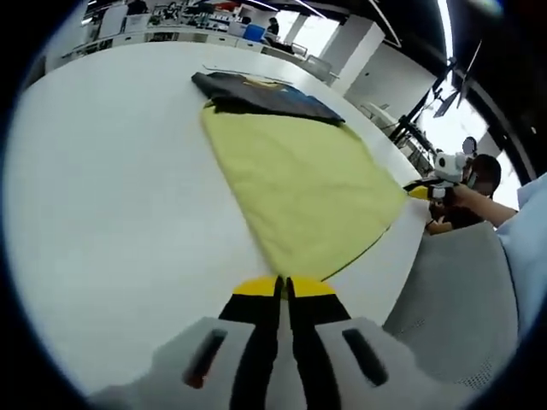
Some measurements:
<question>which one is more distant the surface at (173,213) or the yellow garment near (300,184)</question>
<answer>the yellow garment near (300,184)</answer>
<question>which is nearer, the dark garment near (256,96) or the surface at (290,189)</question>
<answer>The surface at (290,189) is closer.</answer>
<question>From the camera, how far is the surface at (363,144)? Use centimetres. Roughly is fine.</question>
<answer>38 centimetres, roughly.</answer>
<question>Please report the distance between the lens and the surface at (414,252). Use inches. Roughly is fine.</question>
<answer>9 inches or so.</answer>
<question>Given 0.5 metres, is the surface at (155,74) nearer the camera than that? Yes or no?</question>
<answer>yes</answer>
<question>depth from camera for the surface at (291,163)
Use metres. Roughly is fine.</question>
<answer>0.21 metres.</answer>
